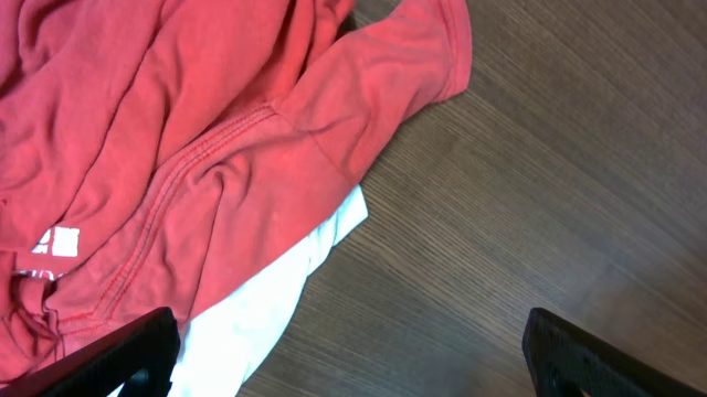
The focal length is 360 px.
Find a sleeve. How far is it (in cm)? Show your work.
Position in the image: (393, 67)
Opposite edges: (351, 33), (417, 109)
Apparent size = √((417 - 351)² + (109 - 33)²) = 101 px
Real size ≈ 5.7 cm
Distance from the camera = focal length × real size / apparent size = 360 × 5.7 / 101 = 20.3 cm
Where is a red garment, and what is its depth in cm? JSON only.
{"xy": [200, 122], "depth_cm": 17.8}
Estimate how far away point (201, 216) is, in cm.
19.2
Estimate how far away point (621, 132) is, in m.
0.27
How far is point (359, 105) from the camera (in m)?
0.20
